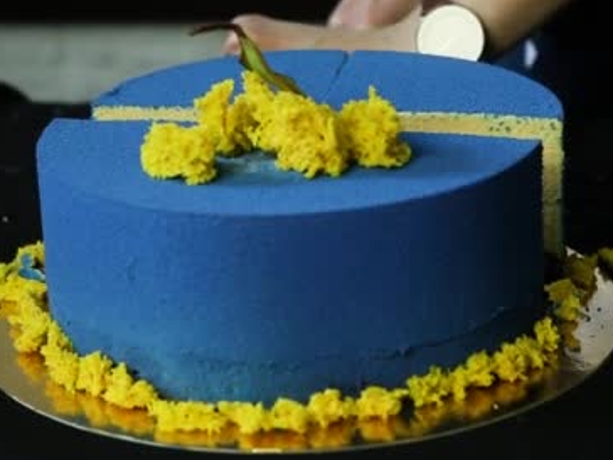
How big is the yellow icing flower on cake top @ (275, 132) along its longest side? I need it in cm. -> 9.0 centimeters
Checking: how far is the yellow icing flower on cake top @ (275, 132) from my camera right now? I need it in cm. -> 92.3 centimeters
